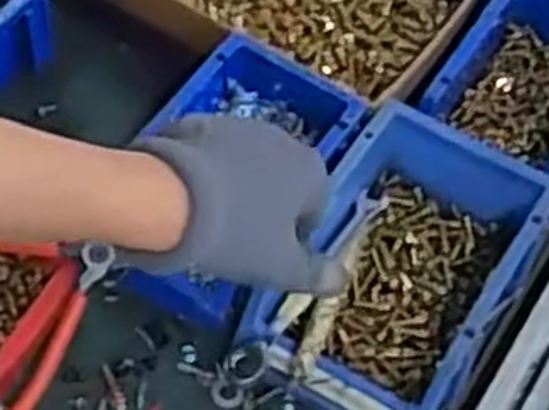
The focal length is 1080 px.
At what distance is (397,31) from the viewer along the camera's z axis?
2.431 feet

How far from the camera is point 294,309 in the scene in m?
0.614

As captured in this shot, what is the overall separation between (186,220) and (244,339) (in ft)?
0.468

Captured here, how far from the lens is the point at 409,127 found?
25.90 inches

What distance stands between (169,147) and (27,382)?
0.183 m

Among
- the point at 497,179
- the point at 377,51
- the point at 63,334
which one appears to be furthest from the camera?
the point at 377,51

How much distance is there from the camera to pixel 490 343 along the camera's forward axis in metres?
0.676

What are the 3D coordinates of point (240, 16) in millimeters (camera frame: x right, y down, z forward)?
(-23, -128, 737)

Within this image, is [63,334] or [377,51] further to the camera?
[377,51]

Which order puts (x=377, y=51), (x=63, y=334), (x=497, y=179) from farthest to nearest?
(x=377, y=51)
(x=497, y=179)
(x=63, y=334)

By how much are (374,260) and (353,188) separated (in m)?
0.048

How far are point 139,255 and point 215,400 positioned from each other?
16.8 cm

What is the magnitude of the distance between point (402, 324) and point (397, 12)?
0.233 meters

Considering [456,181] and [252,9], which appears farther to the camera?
[252,9]

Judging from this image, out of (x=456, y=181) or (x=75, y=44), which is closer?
(x=456, y=181)

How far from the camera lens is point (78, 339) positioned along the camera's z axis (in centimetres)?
63.6

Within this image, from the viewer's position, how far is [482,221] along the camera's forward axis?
677 mm

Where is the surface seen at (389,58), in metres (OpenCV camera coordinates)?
(0.077, -0.099, 0.722)

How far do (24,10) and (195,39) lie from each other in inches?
4.21

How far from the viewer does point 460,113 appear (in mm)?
726

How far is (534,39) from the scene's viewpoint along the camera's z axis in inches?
29.70

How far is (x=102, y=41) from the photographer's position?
765mm

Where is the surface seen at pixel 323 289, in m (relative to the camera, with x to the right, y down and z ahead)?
(0.025, 0.043, 0.549)
